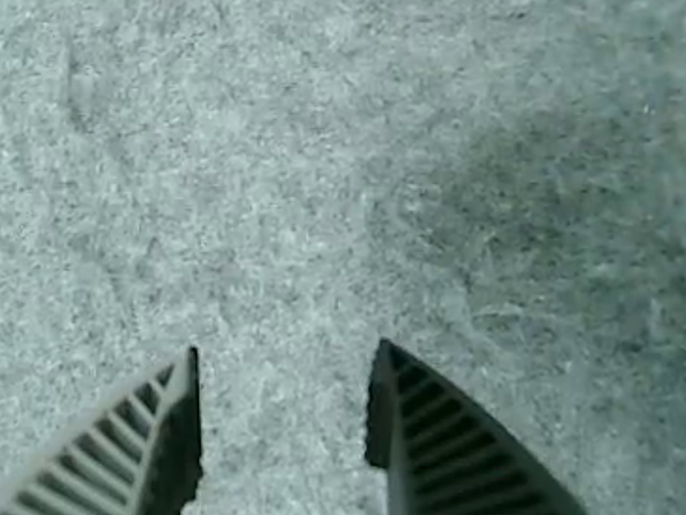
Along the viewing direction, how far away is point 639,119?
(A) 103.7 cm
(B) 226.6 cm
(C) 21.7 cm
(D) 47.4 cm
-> (C) 21.7 cm
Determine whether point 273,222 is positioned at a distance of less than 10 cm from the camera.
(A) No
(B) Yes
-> (A) No
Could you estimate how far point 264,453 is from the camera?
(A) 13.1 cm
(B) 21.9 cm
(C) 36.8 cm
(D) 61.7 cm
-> (B) 21.9 cm
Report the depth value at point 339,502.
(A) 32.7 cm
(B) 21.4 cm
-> (B) 21.4 cm
